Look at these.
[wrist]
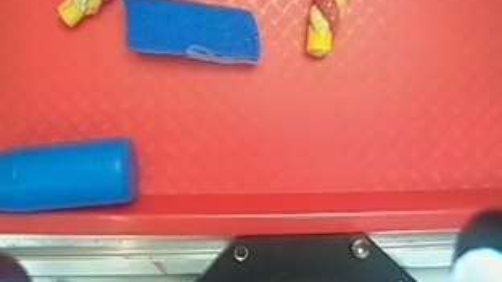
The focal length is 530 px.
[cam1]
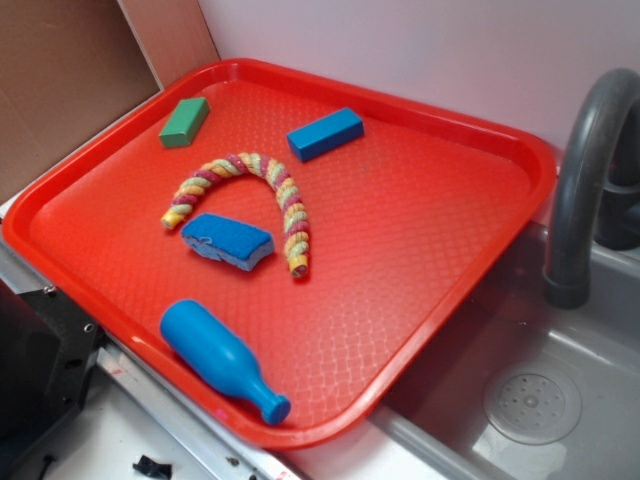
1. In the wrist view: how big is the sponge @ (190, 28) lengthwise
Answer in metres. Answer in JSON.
{"answer_m": 0.067}
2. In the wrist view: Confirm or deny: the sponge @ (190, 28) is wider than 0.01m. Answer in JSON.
{"answer": true}
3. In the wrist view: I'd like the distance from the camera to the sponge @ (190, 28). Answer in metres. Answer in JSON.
{"answer_m": 0.265}
